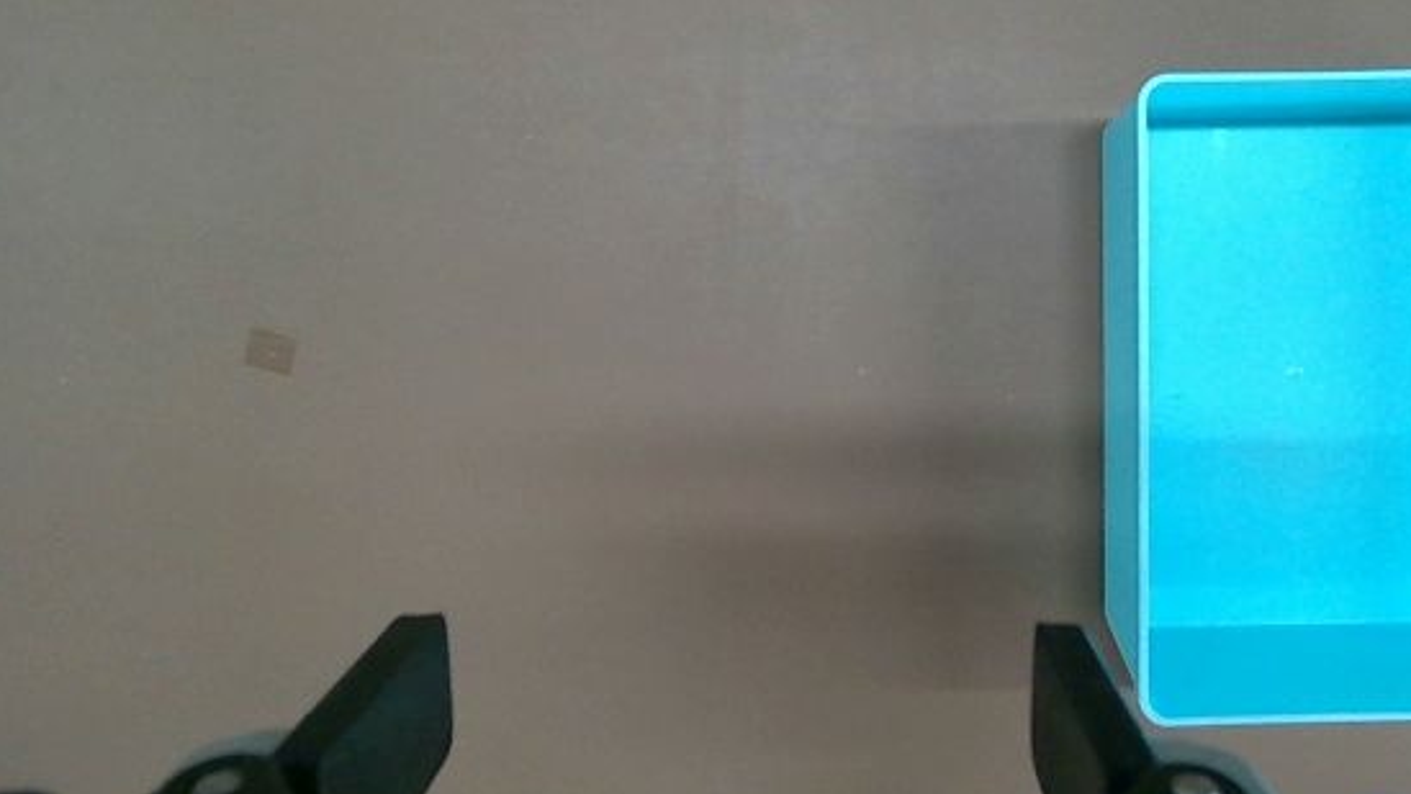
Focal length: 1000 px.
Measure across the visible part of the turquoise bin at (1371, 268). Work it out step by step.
Physical span ≈ 32.3 cm
Opposite edges: (1366, 72), (1371, 717)
Apparent span = √((1371 - 1366)² + (717 - 72)²) = 645 px
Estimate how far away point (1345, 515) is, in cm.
58.2
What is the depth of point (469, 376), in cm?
59.1
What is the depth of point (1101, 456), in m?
0.58
